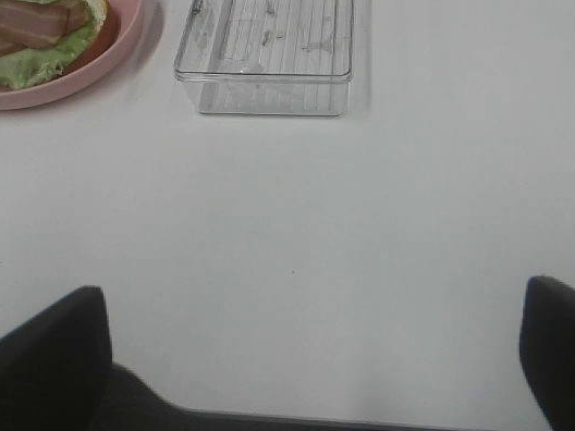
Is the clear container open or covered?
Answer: Open at the top
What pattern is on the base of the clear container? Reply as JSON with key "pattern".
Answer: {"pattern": "parallel ridges"}
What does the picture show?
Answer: A pale tabletop with a clear plastic container and part of a pink dish of food at the top, and dark gripper parts at the bottom corners.
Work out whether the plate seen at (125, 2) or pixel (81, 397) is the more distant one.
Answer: The plate seen at (125, 2)
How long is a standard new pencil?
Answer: A standard new pencil is about 19 cm long.
